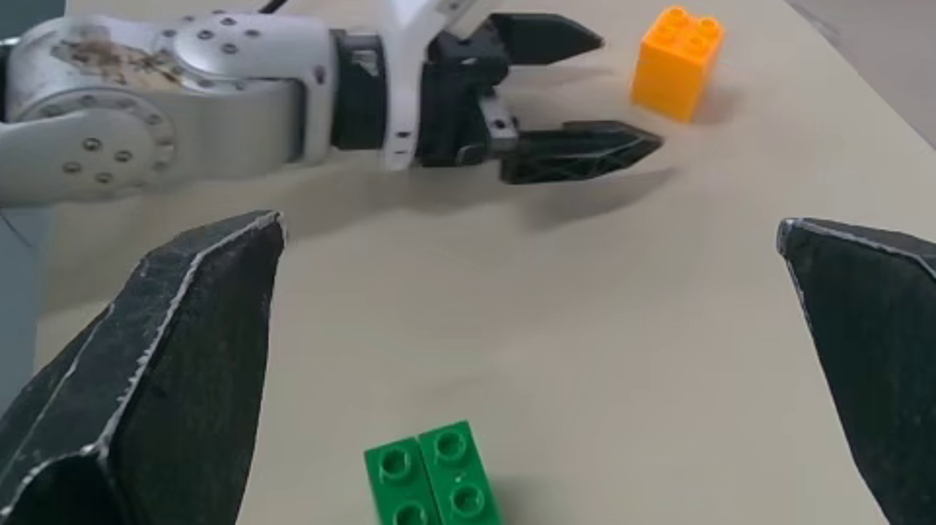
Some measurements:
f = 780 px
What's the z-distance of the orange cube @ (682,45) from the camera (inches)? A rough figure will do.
Seen from the camera, the orange cube @ (682,45) lies at a depth of 14in.
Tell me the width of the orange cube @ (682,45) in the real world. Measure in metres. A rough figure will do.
The span of the orange cube @ (682,45) from edge to edge is 0.03m.
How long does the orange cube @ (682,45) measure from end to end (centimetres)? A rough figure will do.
A ruler laid along the orange cube @ (682,45) would read about 5cm.
